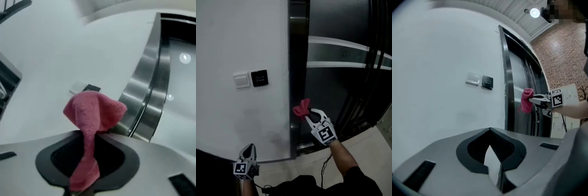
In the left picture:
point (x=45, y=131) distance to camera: 0.336 m.
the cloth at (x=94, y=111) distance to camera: 0.110 m.
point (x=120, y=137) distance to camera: 0.089 m.
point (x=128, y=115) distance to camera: 0.232 m.
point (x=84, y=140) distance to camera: 0.097 m.
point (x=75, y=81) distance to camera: 0.455 m.
